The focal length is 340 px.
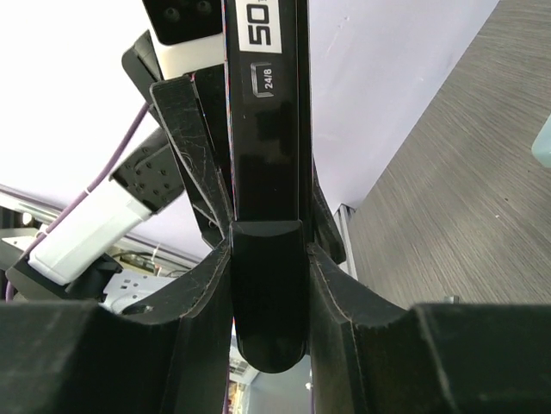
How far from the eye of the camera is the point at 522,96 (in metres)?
0.343

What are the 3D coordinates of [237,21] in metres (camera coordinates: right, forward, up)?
(-0.012, 0.104, 0.057)

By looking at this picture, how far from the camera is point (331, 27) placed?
0.531 metres

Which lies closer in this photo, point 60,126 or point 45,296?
point 45,296

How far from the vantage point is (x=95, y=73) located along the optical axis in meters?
0.573

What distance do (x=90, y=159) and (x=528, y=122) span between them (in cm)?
71.1

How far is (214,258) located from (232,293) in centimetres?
1.4

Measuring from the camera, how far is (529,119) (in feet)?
1.059

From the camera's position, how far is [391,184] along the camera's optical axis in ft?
1.779

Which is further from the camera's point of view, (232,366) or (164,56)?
(232,366)

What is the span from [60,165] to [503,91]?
0.769 metres

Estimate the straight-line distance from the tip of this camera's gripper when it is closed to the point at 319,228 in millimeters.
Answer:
29

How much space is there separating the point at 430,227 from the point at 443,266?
0.062 metres

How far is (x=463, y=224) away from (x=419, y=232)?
72 mm

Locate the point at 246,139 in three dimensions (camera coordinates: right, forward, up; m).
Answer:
(-0.010, 0.111, 0.022)

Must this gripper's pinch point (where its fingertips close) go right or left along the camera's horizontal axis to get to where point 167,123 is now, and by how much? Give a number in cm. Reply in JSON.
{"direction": "left", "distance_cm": 5.7}

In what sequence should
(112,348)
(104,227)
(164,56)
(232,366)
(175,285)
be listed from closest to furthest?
(112,348)
(175,285)
(164,56)
(104,227)
(232,366)

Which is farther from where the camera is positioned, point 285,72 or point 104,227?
point 104,227

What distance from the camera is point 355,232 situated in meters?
0.597

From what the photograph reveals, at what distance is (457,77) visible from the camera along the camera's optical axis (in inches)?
18.74

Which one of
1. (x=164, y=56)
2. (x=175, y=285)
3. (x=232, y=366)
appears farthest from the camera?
(x=232, y=366)

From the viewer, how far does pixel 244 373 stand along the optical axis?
0.777m

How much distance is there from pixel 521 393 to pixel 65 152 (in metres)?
0.791

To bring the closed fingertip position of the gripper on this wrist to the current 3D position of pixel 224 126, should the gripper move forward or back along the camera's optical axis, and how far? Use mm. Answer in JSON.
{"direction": "forward", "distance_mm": 39}

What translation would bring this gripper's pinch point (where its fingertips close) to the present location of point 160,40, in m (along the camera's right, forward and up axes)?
(-0.063, 0.040, 0.112)

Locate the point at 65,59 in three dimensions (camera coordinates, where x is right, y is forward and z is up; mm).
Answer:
(-357, 564, 249)

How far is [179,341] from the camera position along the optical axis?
0.062m
